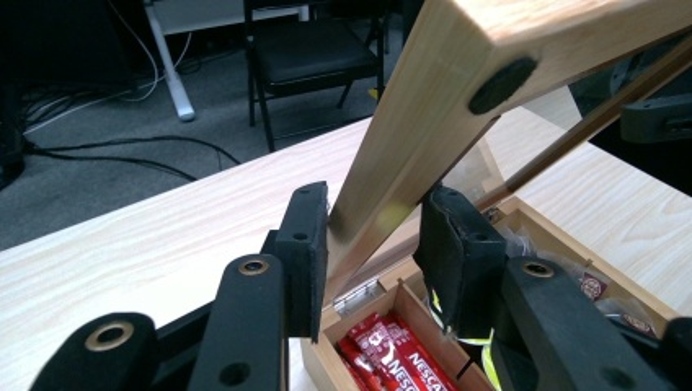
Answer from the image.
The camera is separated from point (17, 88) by 5.3 feet.
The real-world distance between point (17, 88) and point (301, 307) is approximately 7.2 feet.
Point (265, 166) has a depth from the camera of 1.5 feet.
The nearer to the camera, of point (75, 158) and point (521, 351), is point (521, 351).
